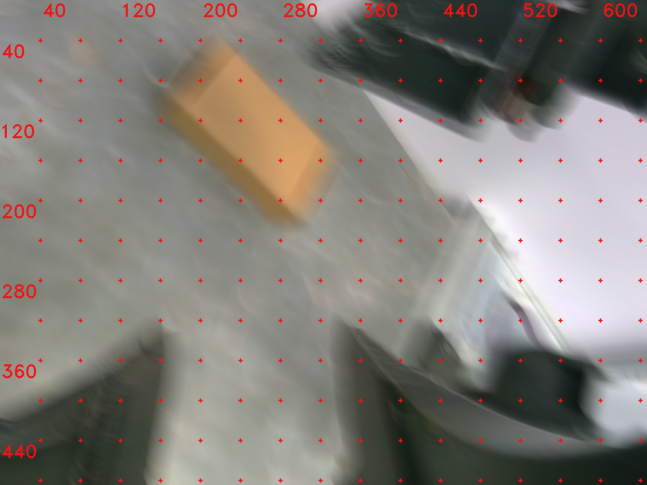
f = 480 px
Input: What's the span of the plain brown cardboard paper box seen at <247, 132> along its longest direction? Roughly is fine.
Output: Around 14 centimeters long.
